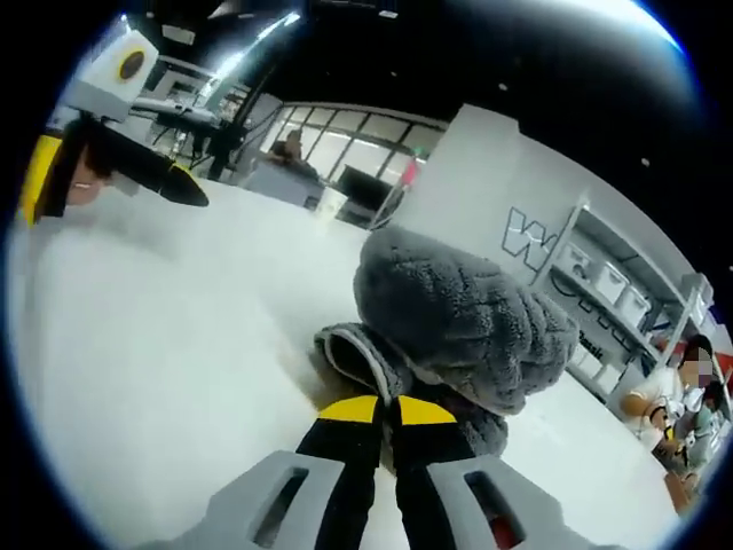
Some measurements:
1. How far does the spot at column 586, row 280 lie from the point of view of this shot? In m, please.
1.40 metres.
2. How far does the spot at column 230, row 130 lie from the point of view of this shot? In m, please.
0.40 metres.
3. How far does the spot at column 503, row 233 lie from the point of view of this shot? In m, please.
2.25 metres.
